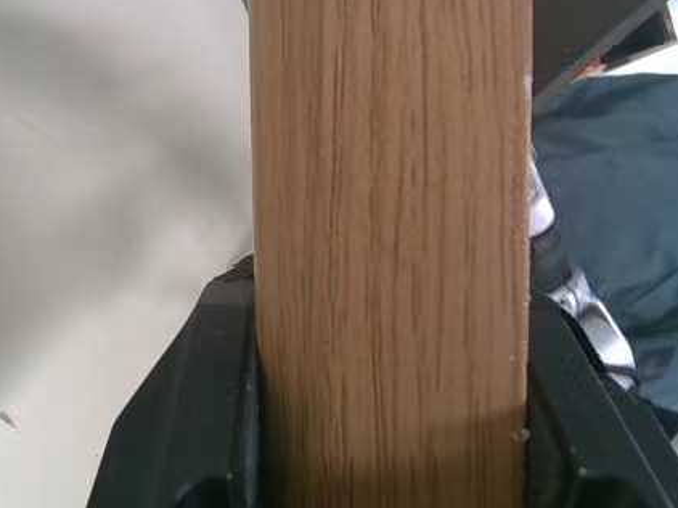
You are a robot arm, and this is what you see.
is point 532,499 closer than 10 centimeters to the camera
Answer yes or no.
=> yes
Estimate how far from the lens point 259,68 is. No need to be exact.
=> 7 centimeters
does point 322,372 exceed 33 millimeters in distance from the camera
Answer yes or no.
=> yes
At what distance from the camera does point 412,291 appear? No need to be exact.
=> 7 centimeters
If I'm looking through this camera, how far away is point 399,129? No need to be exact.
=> 7 centimeters
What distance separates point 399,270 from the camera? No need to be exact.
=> 7 centimeters
